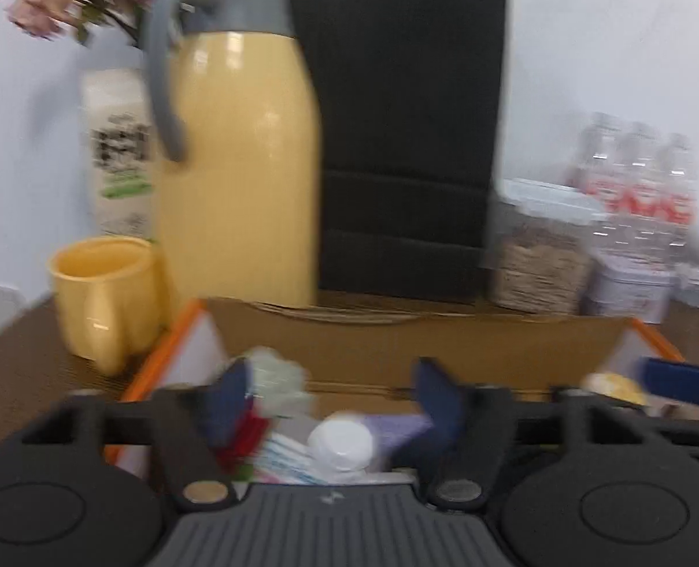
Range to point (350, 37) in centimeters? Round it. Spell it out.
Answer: Thirty-eight centimetres.
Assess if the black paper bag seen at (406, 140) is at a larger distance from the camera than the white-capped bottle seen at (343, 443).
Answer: Yes.
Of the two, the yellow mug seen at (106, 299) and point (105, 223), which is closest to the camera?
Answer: The yellow mug seen at (106, 299).
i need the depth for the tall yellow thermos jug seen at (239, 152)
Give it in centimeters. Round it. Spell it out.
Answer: Twenty-nine centimetres.
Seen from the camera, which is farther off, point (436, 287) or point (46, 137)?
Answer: Point (46, 137).
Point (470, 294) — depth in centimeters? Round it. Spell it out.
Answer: Forty-five centimetres.
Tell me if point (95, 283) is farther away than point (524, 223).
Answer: No.
